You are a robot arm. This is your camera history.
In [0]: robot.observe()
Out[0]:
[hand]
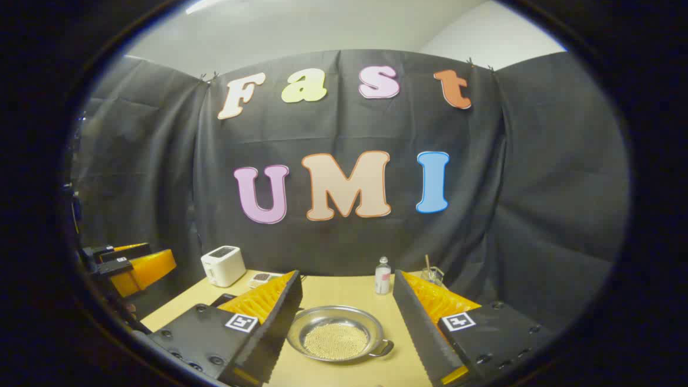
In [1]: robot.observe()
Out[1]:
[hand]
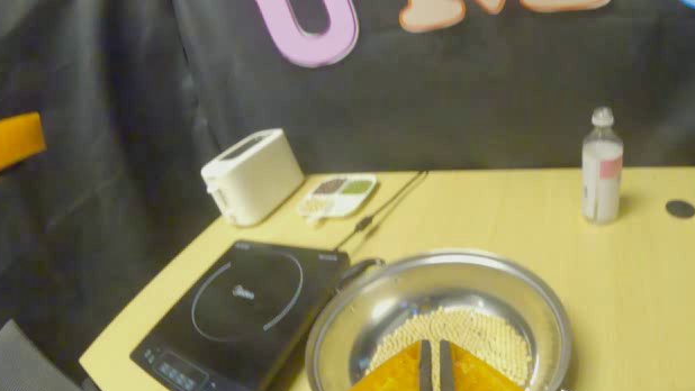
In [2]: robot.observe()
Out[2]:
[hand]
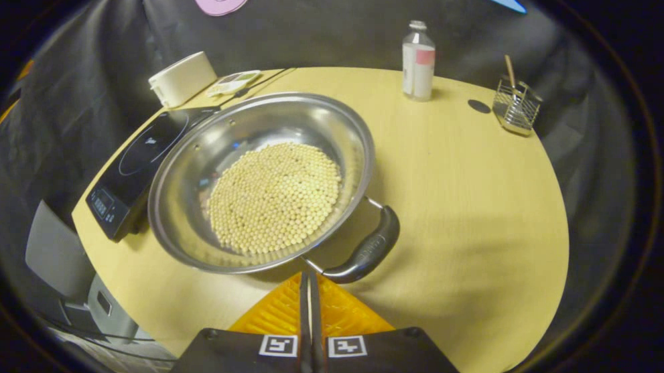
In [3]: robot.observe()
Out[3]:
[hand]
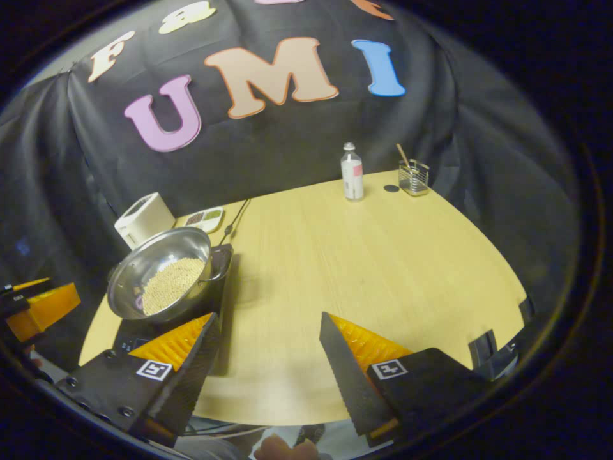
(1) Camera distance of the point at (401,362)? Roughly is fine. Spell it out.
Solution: Seven centimetres
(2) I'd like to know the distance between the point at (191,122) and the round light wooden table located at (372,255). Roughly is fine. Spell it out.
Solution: Sixty-nine centimetres
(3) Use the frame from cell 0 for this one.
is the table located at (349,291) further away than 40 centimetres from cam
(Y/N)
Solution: Y
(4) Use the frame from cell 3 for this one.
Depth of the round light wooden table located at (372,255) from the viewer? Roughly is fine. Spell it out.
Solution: Forty-three centimetres
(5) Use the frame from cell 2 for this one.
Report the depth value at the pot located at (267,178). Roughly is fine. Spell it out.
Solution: Twenty-seven centimetres
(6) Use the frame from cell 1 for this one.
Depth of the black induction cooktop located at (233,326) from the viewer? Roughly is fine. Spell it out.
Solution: Forty-five centimetres
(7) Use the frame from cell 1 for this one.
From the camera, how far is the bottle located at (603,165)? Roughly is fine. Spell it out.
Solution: Forty centimetres
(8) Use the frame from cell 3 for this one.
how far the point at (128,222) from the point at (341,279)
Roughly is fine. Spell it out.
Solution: Sixty-two centimetres
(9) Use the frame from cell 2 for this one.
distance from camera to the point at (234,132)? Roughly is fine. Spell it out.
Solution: Twenty-nine centimetres
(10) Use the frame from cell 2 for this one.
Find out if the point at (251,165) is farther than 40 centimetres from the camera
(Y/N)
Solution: N
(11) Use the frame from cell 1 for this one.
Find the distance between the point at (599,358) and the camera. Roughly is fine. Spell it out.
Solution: Twenty-eight centimetres
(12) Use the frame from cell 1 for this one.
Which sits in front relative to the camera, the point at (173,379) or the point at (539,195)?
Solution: The point at (173,379)
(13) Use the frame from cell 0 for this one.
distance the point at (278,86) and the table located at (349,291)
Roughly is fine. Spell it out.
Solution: One hundred fifteen centimetres
